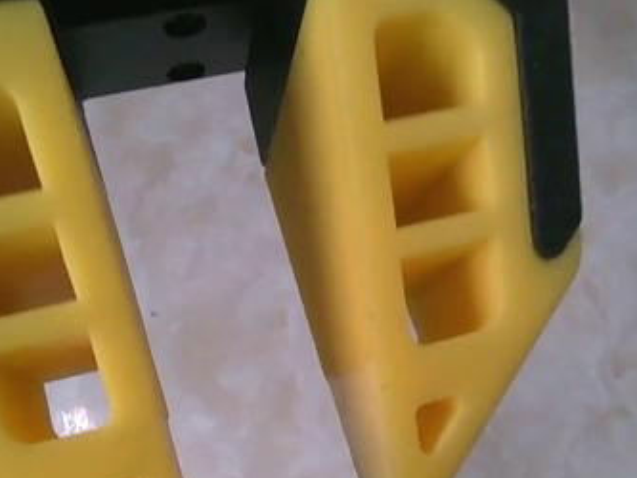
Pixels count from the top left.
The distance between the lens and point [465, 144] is 3.2 in.
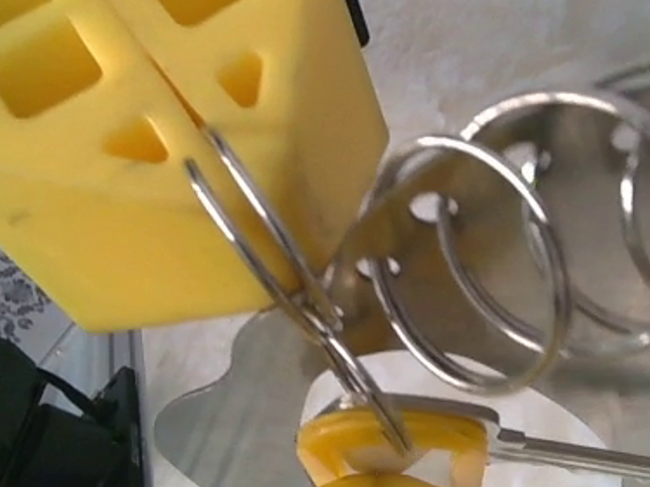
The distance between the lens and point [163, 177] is 2.5 in.
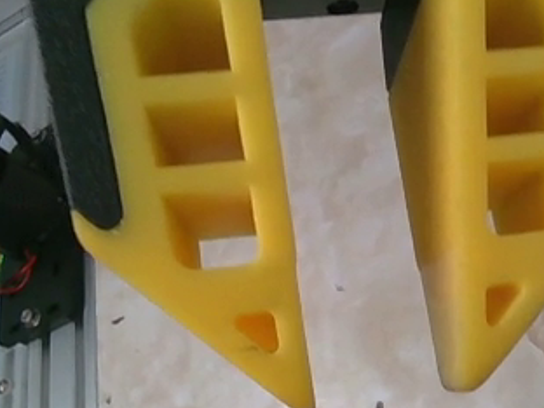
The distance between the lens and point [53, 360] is 19.3 in.
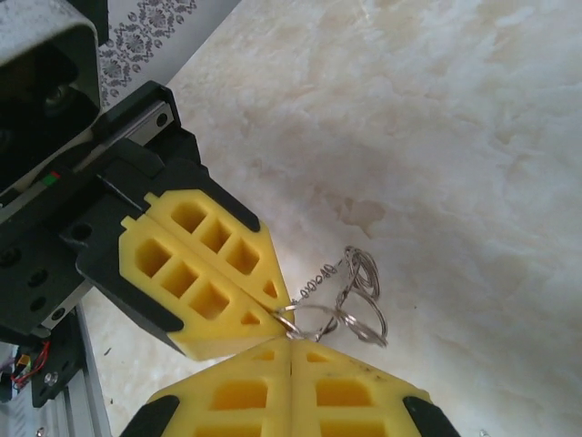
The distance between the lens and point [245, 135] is 16.4 in.
